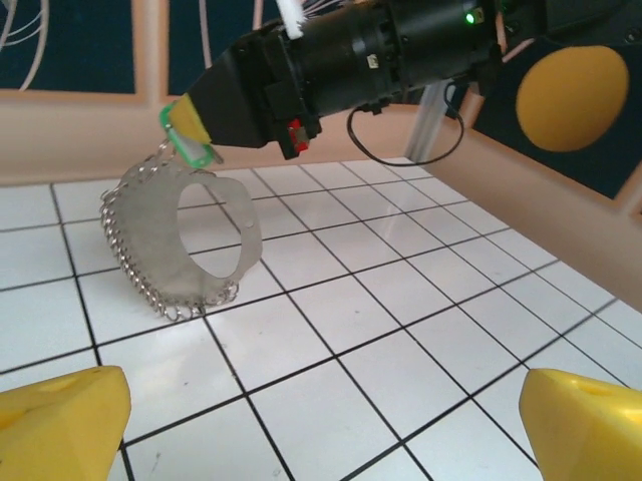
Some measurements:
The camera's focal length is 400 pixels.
<question>How much distance separates the camera from the point at (630,142), in centimeters?</question>
<answer>63.2 cm</answer>
<question>I'd like to know which is nearer the camera: the point at (332,236) or the point at (196,340).</question>
<answer>the point at (196,340)</answer>
<question>What's the depth to the point at (497,115), in centimeters?</question>
<answer>80.2 cm</answer>
<question>What's the depth of the point at (472,35) in this frame, in centimeters?</question>
<answer>21.1 cm</answer>
<question>Tell me by how much the point at (536,271) is farther from the camera than the point at (123,256). Use centimeters.</question>
<answer>27.2 cm</answer>
<question>How far would I have to move to get from the point at (332,236) to the point at (472,35) in a straight line, in centimeters?</question>
<answer>38.7 cm</answer>
<question>Please give distance of the point at (497,115) from the point at (196,340). Use centimeters.</question>
<answer>73.0 cm</answer>
